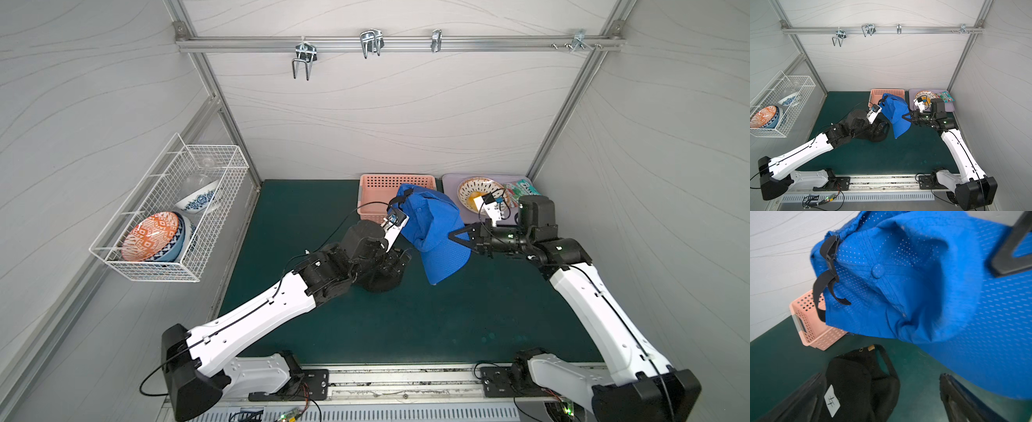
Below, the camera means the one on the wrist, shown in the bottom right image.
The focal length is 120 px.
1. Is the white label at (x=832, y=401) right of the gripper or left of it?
Left
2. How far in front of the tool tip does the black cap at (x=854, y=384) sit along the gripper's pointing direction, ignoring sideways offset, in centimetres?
About 10.9 centimetres
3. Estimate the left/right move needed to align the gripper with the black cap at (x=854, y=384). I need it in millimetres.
Left: 63 millimetres
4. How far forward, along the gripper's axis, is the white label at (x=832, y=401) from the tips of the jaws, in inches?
About 3.7 inches
